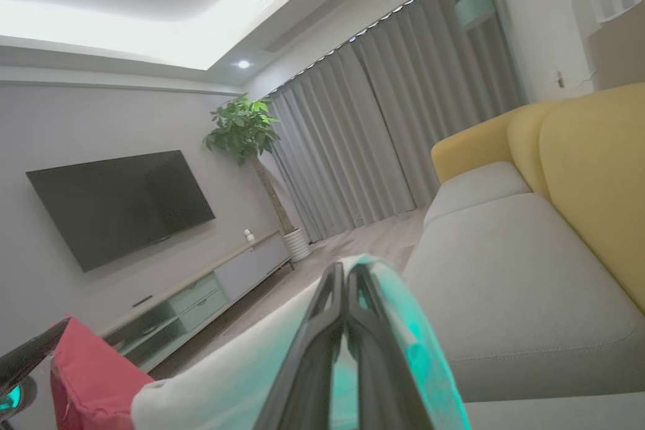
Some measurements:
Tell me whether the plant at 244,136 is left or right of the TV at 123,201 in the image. Right.
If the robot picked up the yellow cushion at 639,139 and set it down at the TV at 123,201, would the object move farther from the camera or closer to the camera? Farther.
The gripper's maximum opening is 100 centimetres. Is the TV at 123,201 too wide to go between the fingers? No.
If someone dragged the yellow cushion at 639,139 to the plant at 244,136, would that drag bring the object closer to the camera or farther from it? Farther.
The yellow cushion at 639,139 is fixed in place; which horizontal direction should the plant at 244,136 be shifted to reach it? Right.
